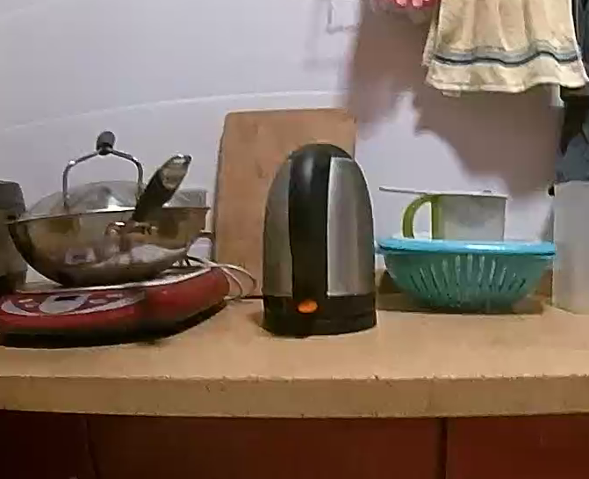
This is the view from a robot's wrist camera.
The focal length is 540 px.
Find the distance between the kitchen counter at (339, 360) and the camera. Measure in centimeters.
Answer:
Roughly 52.5 cm.
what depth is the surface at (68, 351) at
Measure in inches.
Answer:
Roughly 24.0 in.
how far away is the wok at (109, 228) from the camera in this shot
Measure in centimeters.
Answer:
Roughly 68.7 cm.
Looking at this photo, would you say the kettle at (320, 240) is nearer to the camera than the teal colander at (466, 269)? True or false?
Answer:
True.
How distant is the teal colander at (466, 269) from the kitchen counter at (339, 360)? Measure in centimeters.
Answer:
Roughly 30.9 cm.
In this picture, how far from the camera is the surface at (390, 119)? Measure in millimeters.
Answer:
Roughly 1037 mm.
